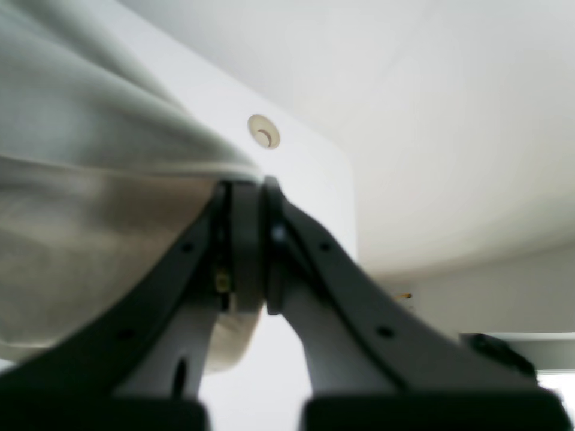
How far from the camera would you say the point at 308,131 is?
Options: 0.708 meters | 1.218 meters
0.708 meters
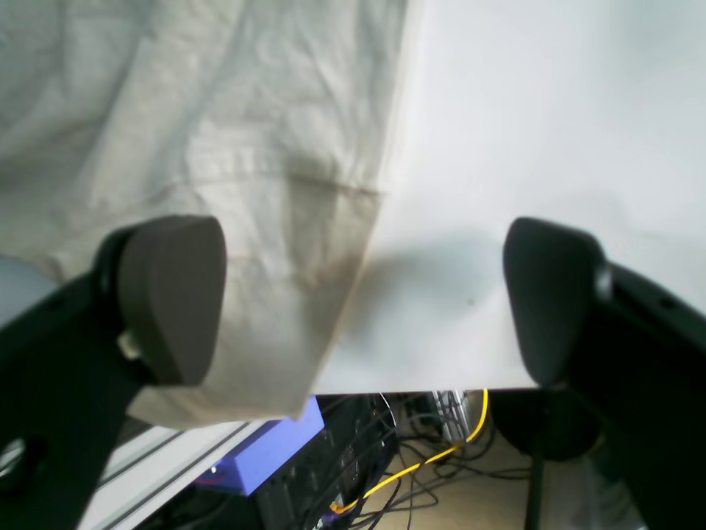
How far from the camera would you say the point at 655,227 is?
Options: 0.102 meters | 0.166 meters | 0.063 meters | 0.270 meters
0.102 meters
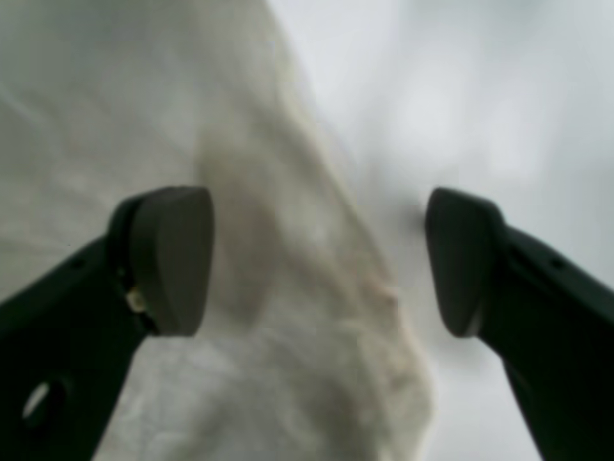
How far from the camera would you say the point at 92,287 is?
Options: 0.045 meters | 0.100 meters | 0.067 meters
0.067 meters
